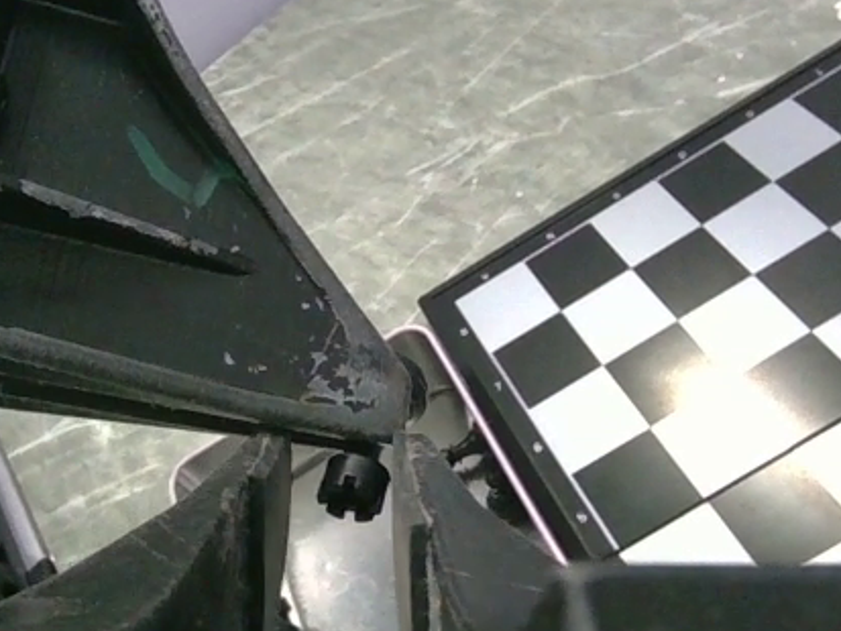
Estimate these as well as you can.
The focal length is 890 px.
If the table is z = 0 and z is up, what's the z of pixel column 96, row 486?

0.0cm

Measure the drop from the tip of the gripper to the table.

17.5cm

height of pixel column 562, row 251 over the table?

1.6cm

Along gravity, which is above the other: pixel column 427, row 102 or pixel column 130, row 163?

pixel column 130, row 163

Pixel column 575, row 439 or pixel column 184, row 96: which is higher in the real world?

pixel column 184, row 96

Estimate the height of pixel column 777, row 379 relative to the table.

1.6cm

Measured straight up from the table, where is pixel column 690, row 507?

1.6cm

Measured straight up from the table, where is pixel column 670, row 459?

1.6cm

